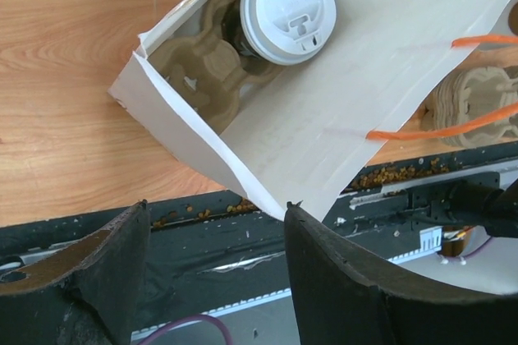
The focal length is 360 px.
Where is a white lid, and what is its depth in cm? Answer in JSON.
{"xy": [286, 1], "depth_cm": 29.8}
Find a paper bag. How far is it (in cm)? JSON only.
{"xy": [383, 73], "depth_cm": 22.4}
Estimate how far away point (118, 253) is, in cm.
9.9
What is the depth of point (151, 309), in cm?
42.4
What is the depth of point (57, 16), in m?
0.351
